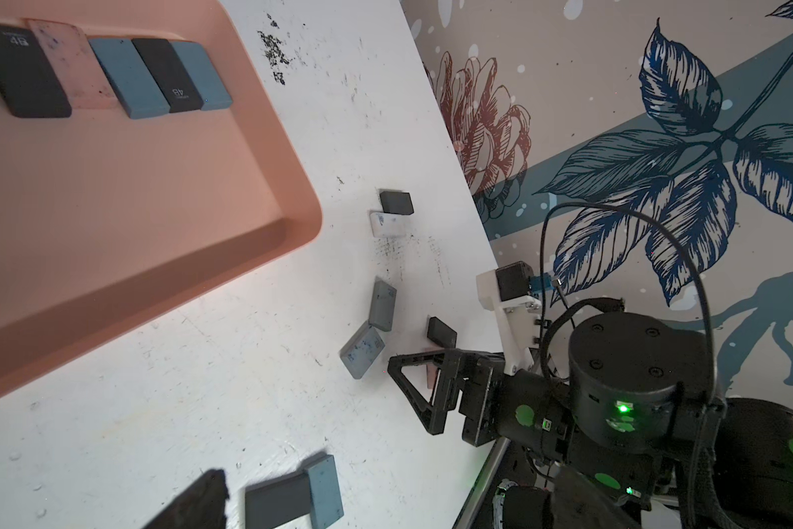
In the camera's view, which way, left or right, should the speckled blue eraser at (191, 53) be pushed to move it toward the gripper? right
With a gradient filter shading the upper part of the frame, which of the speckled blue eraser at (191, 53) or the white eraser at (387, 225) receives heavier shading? the speckled blue eraser
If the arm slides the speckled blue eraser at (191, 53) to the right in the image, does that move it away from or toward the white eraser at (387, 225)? toward
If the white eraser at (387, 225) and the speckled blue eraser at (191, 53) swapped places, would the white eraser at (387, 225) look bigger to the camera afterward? yes
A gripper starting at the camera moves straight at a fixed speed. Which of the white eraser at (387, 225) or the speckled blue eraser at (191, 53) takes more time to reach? the white eraser
